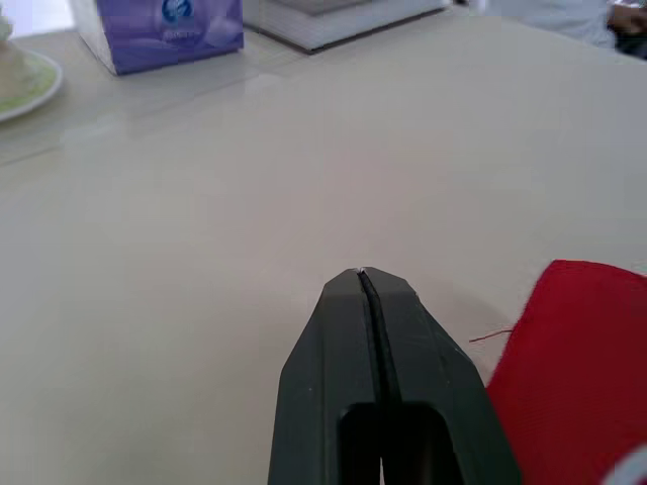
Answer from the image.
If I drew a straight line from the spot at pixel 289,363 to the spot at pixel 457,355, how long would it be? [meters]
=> 0.028 m
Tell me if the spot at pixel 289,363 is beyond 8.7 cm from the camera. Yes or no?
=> no
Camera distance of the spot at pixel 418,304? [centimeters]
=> 7.2 cm
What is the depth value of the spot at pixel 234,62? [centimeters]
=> 34.3 cm
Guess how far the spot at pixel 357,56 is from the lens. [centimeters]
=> 37.4 cm
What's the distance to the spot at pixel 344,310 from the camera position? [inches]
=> 2.8 in
